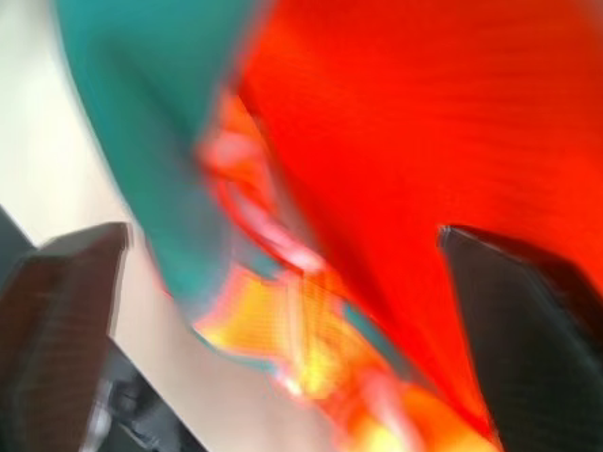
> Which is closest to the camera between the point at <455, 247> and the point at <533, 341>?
Looks like the point at <533, 341>.
